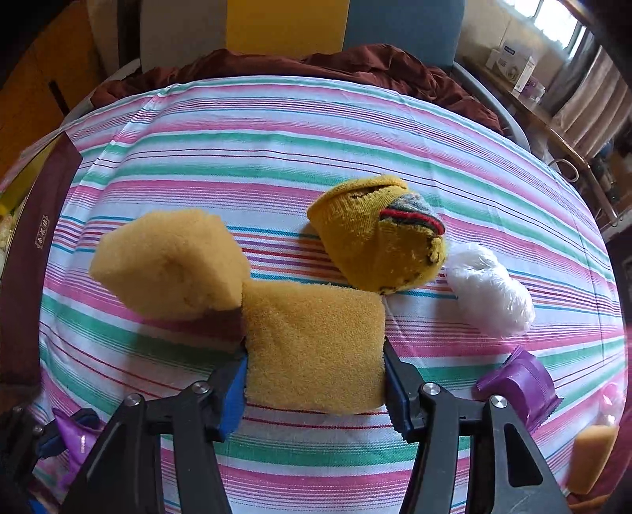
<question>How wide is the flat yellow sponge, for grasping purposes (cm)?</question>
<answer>5.8 cm</answer>
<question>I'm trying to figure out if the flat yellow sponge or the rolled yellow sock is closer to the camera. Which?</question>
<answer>the flat yellow sponge</answer>
